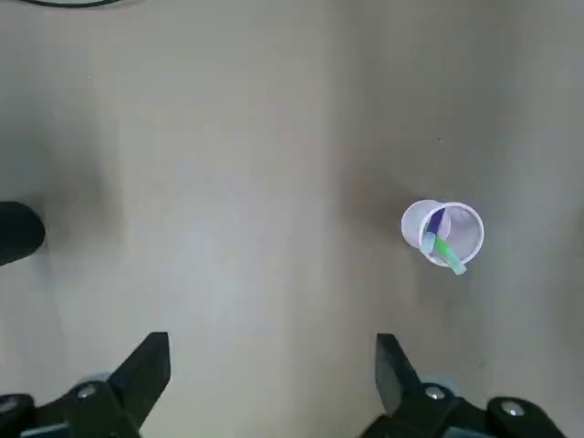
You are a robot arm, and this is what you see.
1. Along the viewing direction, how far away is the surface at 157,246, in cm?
58.2 centimetres
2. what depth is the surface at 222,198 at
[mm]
570 millimetres
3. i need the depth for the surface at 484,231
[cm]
58.0 centimetres
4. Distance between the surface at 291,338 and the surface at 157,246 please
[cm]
27.3 centimetres
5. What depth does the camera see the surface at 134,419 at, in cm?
11.4 centimetres
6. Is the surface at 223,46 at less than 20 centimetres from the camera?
Nope
